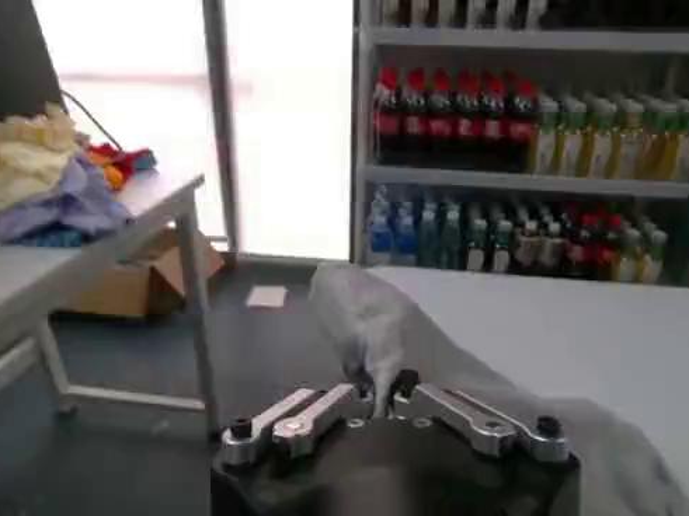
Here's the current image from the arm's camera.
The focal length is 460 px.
Compute the depth of the spot at pixel (x=6, y=408) in camera coordinates. A rough figure will do. Tell me briefly. Close to 1.4 m.
Judging from the image, how far is the spot at pixel (x=222, y=48) from the spot at pixel (x=58, y=320)? A rough figure will do. Tell me briefly. They're about 1.3 m apart.
The spot at pixel (x=38, y=303) or the spot at pixel (x=222, y=48), farther from camera? Tell me briefly. The spot at pixel (x=222, y=48) is the farther one.
In terms of distance from the camera, does the spot at pixel (x=282, y=195) exceed the spot at pixel (x=588, y=138)? Yep
From the camera's point of view, which is nearer: the spot at pixel (x=58, y=320) or the spot at pixel (x=553, y=45)? Tell me briefly. It looks like the spot at pixel (x=553, y=45) is nearer.
Between the spot at pixel (x=6, y=408) and the spot at pixel (x=38, y=303), what's the distance? A rough figure will do. Tell me briefly. Close to 1.1 m.
